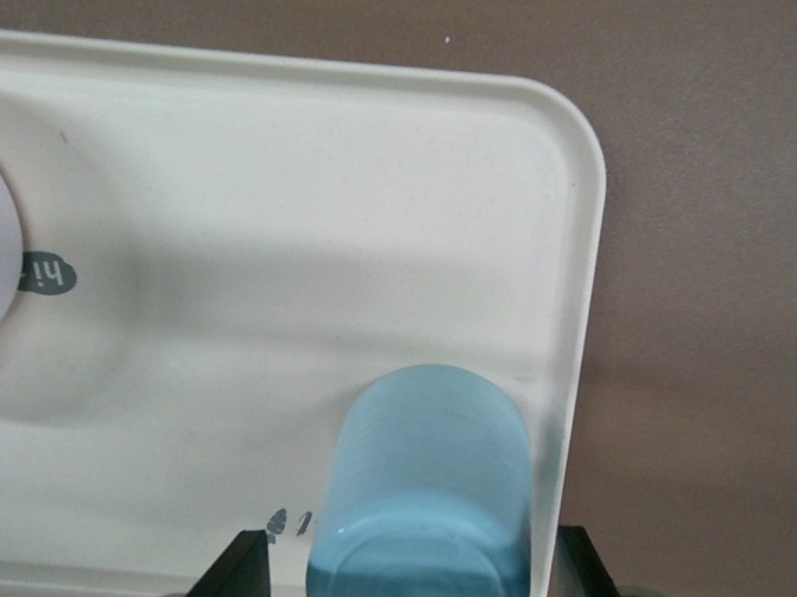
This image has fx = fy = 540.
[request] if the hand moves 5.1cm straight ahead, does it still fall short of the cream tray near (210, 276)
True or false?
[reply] false
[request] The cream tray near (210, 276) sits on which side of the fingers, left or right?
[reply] left
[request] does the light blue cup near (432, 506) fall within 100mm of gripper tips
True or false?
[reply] true
